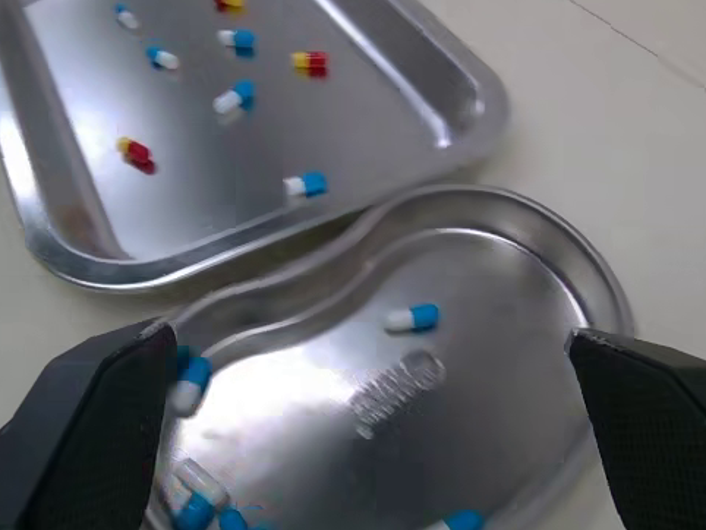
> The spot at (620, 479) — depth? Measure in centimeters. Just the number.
8.6
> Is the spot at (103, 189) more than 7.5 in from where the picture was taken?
Yes
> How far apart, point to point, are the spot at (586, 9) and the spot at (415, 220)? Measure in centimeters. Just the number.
20.5
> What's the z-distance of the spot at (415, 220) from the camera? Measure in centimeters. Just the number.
23.3
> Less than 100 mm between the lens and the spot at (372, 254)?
No
